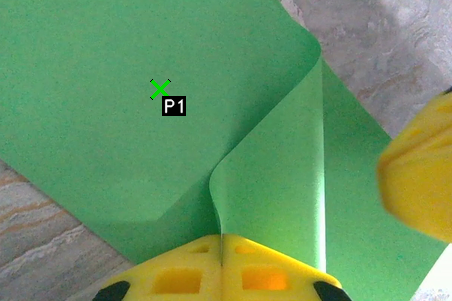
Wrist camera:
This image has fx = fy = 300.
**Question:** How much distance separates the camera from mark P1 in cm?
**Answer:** 8.8

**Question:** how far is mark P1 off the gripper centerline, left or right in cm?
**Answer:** left 1.8

